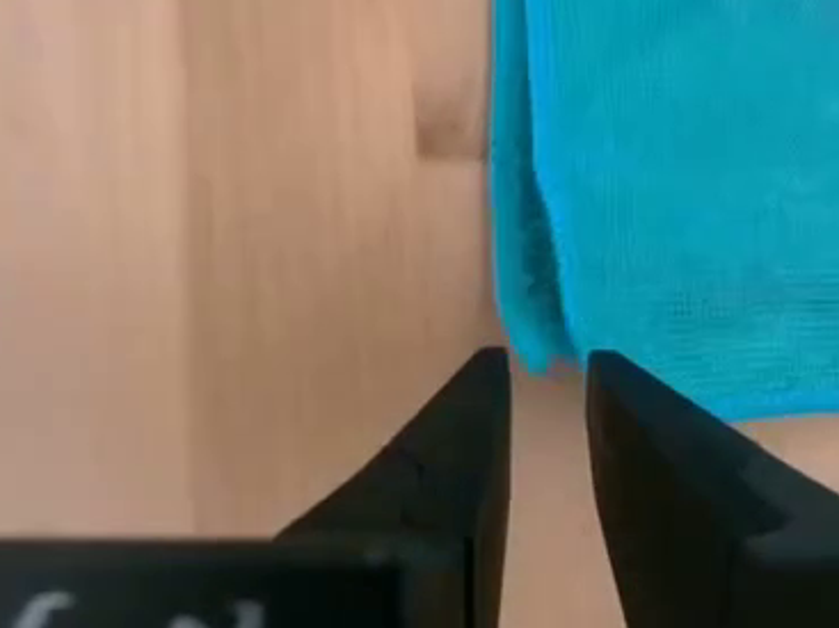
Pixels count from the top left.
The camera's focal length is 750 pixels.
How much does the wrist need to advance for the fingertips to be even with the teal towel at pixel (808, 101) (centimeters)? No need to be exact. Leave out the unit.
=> 7
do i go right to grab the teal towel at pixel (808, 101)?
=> yes
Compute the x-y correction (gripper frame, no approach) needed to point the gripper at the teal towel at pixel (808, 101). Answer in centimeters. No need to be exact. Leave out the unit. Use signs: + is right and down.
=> (6, -3)
